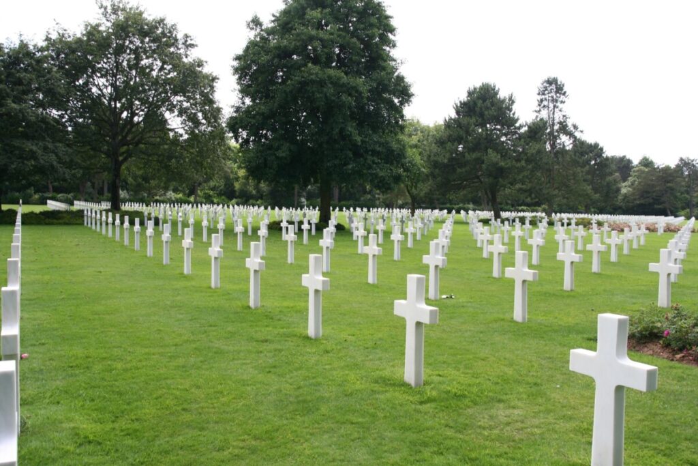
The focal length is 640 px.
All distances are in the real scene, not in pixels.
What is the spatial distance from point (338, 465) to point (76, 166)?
110 feet

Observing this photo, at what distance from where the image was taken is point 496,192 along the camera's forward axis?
42562 millimetres

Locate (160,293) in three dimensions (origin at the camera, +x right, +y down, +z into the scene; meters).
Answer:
(-2.96, 0.95, 9.98)

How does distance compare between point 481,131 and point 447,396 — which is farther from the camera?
point 481,131

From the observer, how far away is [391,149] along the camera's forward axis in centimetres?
2727

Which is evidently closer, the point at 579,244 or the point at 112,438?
the point at 112,438

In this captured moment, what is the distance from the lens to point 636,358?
20.6 feet

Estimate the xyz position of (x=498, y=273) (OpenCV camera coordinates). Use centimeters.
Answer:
(298, 80, 1266)

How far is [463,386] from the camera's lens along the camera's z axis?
529cm

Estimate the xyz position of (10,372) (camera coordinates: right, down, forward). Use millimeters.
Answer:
(-1145, 471, 2154)

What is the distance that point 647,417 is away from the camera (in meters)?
4.63

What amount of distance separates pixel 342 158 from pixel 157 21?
14.5 m

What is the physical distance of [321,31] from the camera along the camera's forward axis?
26.4 metres

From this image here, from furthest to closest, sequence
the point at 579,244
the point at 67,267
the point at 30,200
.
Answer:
the point at 30,200
the point at 579,244
the point at 67,267

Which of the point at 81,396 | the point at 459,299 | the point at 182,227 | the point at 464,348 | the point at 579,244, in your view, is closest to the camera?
the point at 81,396

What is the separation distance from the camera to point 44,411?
465 centimetres

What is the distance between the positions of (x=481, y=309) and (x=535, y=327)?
137cm

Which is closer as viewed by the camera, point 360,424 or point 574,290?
point 360,424

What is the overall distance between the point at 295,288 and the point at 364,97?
17199 millimetres

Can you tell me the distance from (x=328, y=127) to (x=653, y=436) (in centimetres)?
2300

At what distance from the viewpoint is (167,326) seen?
7.57m

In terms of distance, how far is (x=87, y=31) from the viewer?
32.0m

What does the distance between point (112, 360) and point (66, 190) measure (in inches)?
2880
